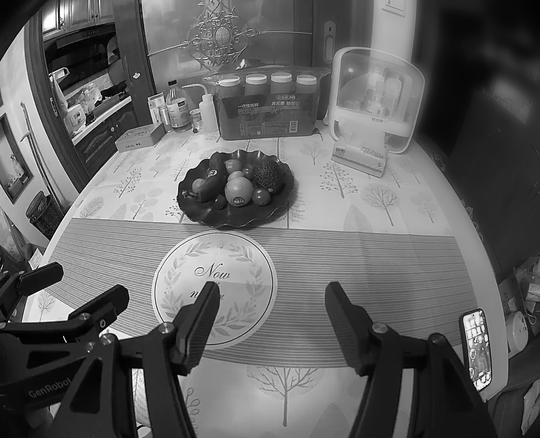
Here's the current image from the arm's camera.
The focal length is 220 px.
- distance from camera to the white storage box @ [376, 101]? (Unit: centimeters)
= 47.4
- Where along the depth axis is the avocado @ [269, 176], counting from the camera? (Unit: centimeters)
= 39.7
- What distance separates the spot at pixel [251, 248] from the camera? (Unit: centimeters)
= 35.1
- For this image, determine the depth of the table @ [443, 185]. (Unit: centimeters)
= 46.2
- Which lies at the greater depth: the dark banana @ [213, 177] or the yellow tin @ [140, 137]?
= yellow tin
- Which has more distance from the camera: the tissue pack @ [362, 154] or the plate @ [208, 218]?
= tissue pack
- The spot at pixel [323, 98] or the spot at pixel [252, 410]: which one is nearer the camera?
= spot at pixel [252, 410]
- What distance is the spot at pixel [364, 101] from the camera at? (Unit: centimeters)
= 54.0
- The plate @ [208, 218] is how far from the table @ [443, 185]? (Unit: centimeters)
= 62.5
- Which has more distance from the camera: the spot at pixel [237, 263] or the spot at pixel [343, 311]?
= spot at pixel [237, 263]
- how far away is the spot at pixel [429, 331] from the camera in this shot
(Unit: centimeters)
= 23.0
